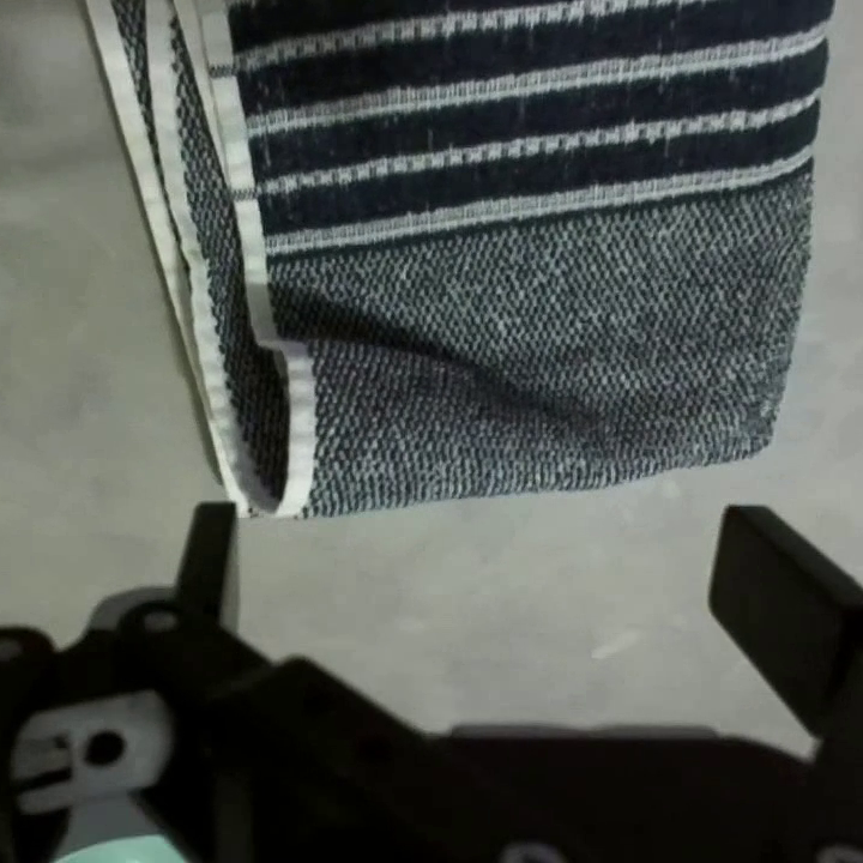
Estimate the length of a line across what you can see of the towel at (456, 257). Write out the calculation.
Actual size ≈ 23.1 cm
Edge pixels: (158, 257), (808, 257)
Apparent size = 808 - 158 = 650 px
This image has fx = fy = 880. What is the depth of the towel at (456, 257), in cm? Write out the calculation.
Depth = focal length · actual size / apparent size = 880 · 23.1 / 650 = 31.3 cm
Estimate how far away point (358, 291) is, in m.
0.316
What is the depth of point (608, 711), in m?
0.446
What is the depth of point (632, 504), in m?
0.383
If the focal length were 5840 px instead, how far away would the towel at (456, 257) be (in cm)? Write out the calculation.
Depth = focal length · actual size / apparent size = 5840 · 23.1 / 650 = 207.5 cm
